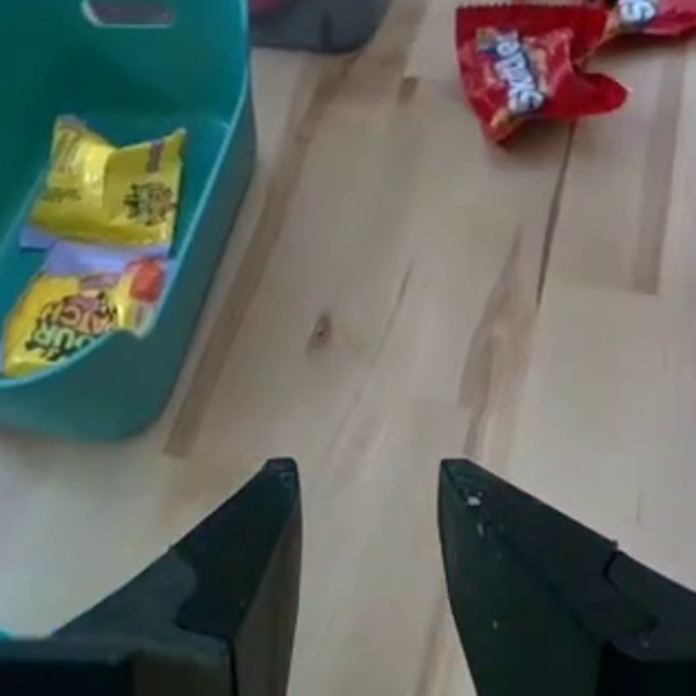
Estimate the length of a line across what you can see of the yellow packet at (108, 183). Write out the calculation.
True size ≈ 6.1 cm
Opposite edges: (47, 177), (179, 192)
Apparent size = √((179 - 47)² + (192 - 177)²) = 133 px
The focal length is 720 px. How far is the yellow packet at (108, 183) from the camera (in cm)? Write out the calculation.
Distance from the camera = focal length × true size / apparent size = 720 × 6.1 / 133 = 33.0 cm
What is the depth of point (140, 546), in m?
0.273
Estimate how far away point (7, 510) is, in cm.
29.0
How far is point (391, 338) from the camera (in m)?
0.295
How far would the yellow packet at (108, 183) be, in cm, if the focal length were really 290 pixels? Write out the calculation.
Distance from the camera = focal length × true size / apparent size = 290 × 6.1 / 133 = 13.3 cm
